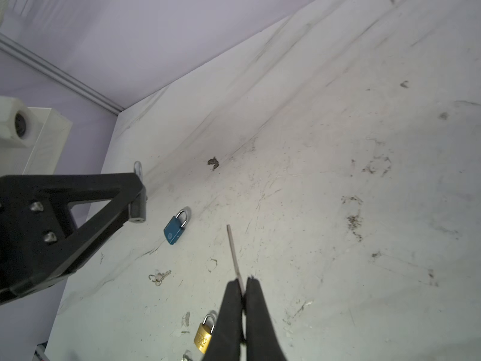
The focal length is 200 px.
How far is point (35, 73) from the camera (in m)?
0.617
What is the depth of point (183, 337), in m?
0.309
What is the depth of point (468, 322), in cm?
16.5
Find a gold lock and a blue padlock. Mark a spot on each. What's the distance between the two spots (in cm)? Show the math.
Gold lock: at (203, 336), depth ≈ 28.0 cm
Blue padlock: at (175, 227), depth ≈ 37.6 cm
Difference across the image ≈ 13.7 cm
Depth difference = 37.6 - 28.0 = 9.6 cm
Total distance = √(difference across the image² + depth difference²) = √(13.7² + 9.6²) = 16.7 cm
